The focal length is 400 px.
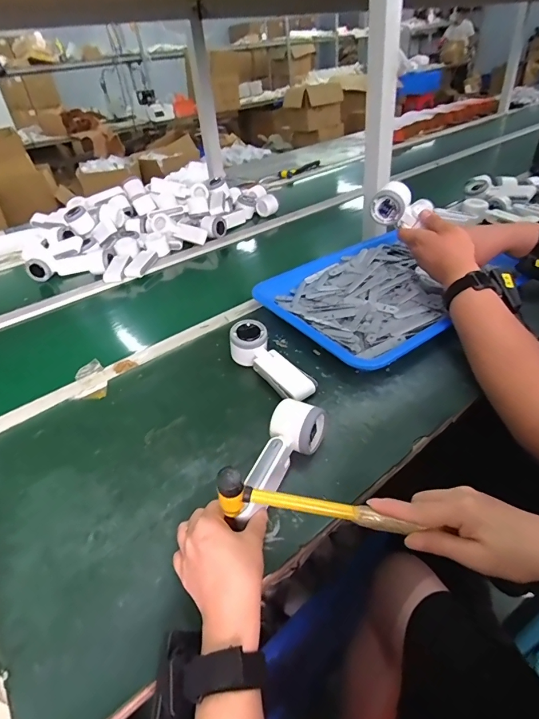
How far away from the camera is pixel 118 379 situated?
640 mm

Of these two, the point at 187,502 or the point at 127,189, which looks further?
the point at 127,189

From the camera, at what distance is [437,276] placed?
655 mm

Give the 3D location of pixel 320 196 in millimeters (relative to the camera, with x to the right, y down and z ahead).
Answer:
(207, -669, 1634)

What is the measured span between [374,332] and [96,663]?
530 millimetres

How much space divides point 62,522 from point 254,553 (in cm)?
24.1

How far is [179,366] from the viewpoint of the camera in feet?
2.169

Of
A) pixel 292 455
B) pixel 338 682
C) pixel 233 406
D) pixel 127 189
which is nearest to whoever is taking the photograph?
pixel 292 455

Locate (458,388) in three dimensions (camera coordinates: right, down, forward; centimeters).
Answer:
(26.6, 4.1, 56.1)

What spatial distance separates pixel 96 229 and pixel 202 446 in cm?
79.7

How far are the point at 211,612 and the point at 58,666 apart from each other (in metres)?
0.151

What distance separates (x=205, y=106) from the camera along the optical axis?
4.163 ft

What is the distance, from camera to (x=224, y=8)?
1037 mm

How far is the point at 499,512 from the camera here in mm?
323

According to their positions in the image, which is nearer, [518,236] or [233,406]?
[233,406]

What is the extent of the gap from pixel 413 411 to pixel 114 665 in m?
0.425

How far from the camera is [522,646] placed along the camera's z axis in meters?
0.813

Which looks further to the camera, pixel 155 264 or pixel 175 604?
pixel 155 264

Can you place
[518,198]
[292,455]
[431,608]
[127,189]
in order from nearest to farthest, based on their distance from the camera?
[292,455], [431,608], [518,198], [127,189]

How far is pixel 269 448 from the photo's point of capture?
0.454 m

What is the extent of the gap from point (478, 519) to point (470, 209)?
2.872 ft

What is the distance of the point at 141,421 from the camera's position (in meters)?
0.576

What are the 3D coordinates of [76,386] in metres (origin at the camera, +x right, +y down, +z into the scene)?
(-0.302, 0.043, 0.626)
